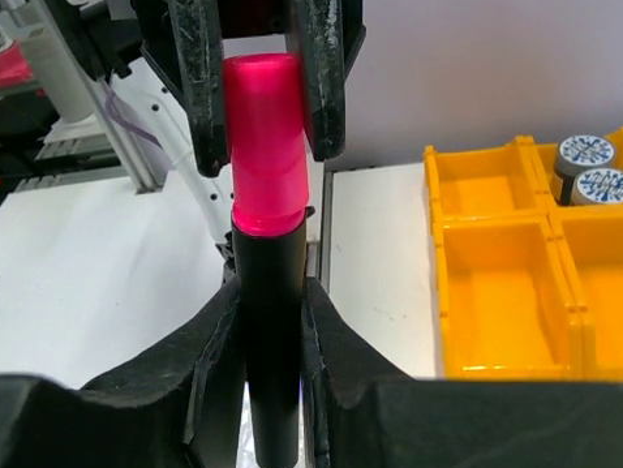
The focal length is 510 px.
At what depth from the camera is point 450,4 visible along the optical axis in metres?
0.646

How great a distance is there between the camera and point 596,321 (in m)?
0.540

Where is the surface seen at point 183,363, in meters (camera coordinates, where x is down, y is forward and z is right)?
(0.021, 0.084, -0.021)

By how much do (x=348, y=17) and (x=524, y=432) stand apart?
0.148 metres

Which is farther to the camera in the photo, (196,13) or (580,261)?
(580,261)

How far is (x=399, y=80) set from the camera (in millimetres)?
724

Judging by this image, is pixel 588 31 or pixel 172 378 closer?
pixel 172 378

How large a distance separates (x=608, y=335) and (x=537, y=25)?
39.5cm

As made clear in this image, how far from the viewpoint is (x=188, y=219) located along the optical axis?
777 millimetres

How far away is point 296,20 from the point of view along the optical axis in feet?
0.310

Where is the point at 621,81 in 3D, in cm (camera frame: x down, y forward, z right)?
(-21.1, 70.9, 42.7)

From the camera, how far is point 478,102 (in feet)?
2.432

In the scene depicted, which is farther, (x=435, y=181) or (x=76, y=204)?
(x=76, y=204)

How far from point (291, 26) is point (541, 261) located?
51.4 centimetres

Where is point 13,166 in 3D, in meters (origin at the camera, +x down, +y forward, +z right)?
(-0.349, 2.558, -1.535)

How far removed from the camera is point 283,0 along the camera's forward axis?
103 millimetres

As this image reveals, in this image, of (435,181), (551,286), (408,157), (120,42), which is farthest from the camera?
(408,157)

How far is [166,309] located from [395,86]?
1.453 ft

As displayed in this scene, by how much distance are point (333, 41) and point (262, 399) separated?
0.095m

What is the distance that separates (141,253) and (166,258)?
0.046 meters

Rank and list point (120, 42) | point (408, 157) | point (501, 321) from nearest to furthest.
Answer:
point (120, 42), point (501, 321), point (408, 157)

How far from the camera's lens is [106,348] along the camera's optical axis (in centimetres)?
63.6

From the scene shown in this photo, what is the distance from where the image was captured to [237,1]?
0.106m
